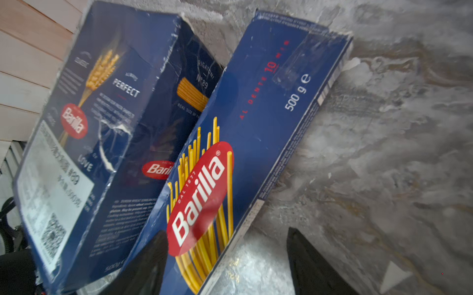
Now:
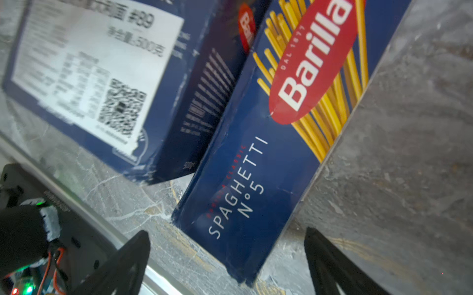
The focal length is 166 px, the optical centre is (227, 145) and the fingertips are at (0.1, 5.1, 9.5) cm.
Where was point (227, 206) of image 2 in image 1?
out of view
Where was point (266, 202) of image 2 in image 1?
out of view
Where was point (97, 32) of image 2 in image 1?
[53, 176]
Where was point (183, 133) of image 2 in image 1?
[94, 256]
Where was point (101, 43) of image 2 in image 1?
[53, 184]
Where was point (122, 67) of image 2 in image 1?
[59, 206]
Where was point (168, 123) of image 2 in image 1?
[73, 257]
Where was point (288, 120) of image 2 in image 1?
[173, 253]
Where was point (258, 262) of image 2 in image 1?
out of view
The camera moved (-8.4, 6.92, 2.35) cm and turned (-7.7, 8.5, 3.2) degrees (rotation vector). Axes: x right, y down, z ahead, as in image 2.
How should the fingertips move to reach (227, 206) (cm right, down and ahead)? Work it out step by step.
Same point in image 1: out of view, so can't triangulate
Depth ≈ 10.4 cm
Right of the camera ≈ 0.0 cm
Down from the camera ≈ 3.6 cm
Offset = (right, down, depth) − fingertips = (0.0, 3.6, 10.4) − (0.1, 5.1, 9.5) = (-0.1, -1.5, 0.9) cm
Is that point where the fingertips would close? maybe
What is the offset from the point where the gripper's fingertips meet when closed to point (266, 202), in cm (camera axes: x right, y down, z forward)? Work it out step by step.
Same point in image 1: out of view, so can't triangulate
Depth ≈ 9.7 cm
Right of the camera = (x − centre x) × depth / focal length = (266 − 227) × 9.7 / 166 = 2.3 cm
Down from the camera = (y − centre y) × depth / focal length = (202 − 145) × 9.7 / 166 = 3.3 cm
Offset = (right, down, depth) − fingertips = (2.3, 3.3, 9.7) − (0.1, 5.1, 9.5) = (2.2, -1.8, 0.2) cm
Is that point where the fingertips would close? maybe
